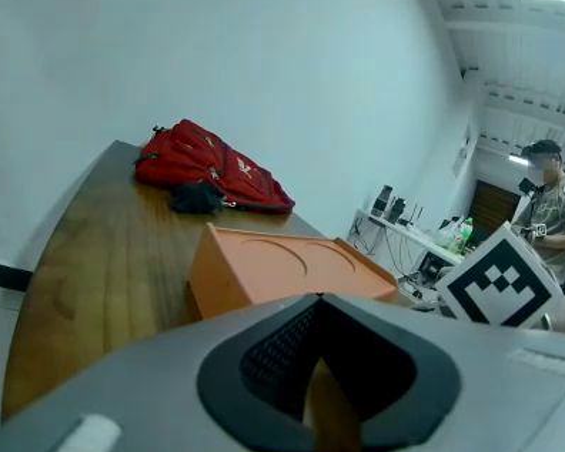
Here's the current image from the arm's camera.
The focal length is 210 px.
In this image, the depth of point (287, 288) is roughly 0.204 m.
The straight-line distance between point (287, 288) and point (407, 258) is 2.414 m.
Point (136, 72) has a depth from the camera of 0.550 m.
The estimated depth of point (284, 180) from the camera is 1.101 m.
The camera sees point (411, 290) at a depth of 2.286 m.
